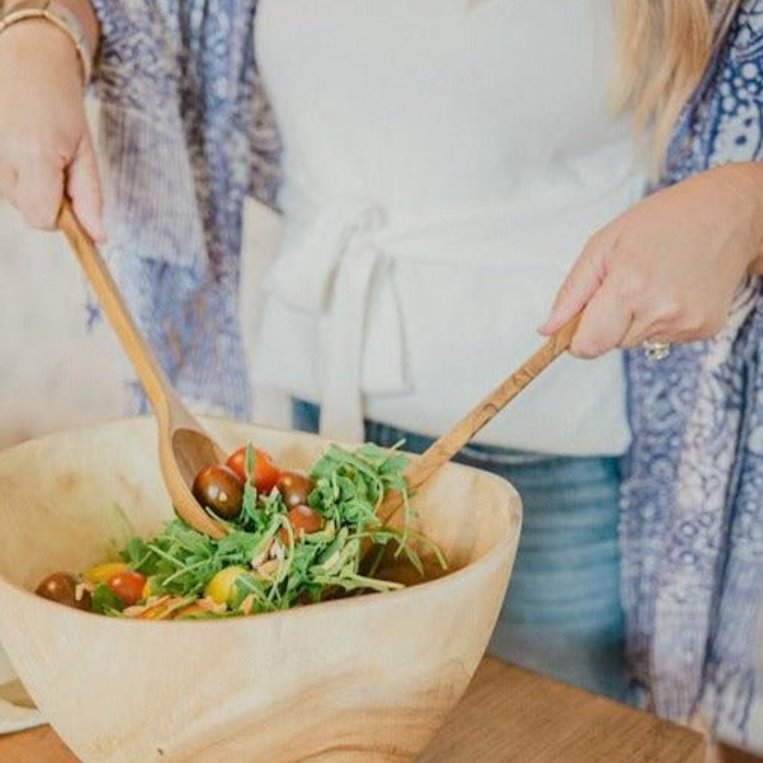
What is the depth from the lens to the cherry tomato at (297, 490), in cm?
82.7
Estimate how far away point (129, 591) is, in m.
0.812
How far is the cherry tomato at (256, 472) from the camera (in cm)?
84.4
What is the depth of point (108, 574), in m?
0.848
